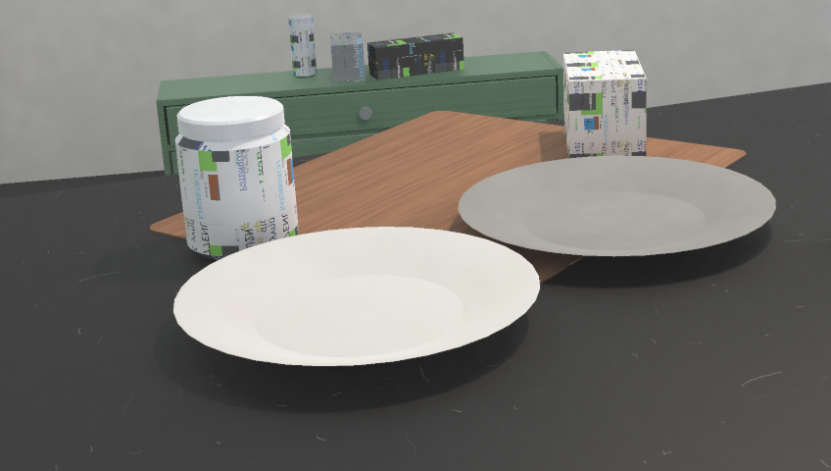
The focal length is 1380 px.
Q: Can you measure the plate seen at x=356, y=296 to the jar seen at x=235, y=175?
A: about 0.136 m
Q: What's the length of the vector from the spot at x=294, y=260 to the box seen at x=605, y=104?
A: about 0.342 m
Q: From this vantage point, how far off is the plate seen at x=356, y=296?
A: about 0.919 m
